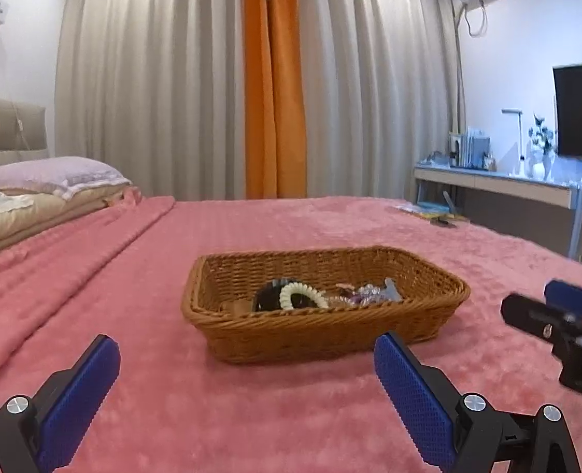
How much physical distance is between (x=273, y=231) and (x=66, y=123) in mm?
1960

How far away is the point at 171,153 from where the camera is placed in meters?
1.928

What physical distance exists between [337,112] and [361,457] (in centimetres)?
221.6

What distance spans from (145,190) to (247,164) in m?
0.711

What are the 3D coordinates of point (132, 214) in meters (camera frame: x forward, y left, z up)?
(1.021, 0.551, 0.082)

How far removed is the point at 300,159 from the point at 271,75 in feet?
2.005

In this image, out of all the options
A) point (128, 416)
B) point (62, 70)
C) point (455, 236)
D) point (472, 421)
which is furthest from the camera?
point (62, 70)

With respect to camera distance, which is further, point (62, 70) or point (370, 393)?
point (62, 70)

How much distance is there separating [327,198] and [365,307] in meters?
1.285

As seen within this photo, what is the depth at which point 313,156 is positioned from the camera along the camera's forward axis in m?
2.165

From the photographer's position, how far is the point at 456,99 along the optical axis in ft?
7.276

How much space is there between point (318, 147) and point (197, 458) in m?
2.145

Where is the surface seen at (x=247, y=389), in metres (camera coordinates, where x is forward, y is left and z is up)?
(0.237, 0.033, -0.124)

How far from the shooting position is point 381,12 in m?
1.986

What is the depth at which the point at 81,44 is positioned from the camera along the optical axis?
1.615 metres

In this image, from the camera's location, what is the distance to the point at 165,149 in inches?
75.26

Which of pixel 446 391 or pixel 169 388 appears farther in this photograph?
pixel 169 388

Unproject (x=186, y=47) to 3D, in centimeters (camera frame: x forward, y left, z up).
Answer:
(179.7, 65.6, 128.5)

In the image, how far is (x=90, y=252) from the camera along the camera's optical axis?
1.799 ft

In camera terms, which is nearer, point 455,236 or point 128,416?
point 128,416

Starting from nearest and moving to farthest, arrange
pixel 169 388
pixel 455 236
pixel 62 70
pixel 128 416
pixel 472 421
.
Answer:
pixel 472 421 < pixel 128 416 < pixel 169 388 < pixel 455 236 < pixel 62 70

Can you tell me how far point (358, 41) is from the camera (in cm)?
204.7

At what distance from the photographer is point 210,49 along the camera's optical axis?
1.831 m
